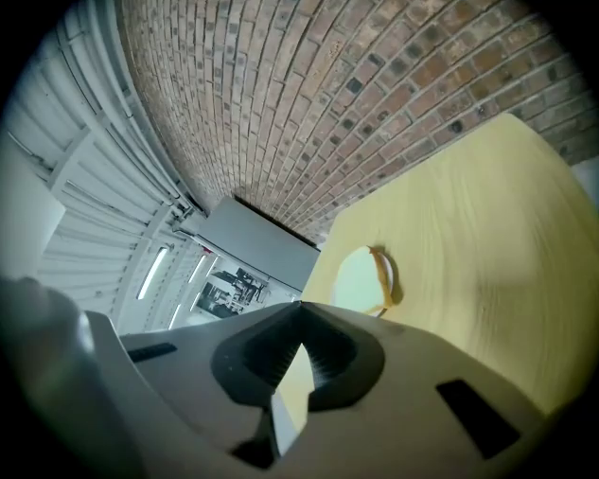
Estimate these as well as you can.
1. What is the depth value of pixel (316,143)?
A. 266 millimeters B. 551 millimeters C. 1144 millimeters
B.
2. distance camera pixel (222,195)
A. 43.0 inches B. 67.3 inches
B.
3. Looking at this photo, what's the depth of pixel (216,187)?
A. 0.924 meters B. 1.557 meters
B.
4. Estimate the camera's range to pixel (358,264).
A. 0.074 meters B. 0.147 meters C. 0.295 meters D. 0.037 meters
C.
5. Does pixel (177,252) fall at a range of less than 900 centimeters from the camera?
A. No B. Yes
B.
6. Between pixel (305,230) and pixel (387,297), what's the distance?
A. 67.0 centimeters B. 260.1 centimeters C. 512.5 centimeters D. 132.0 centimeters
D.
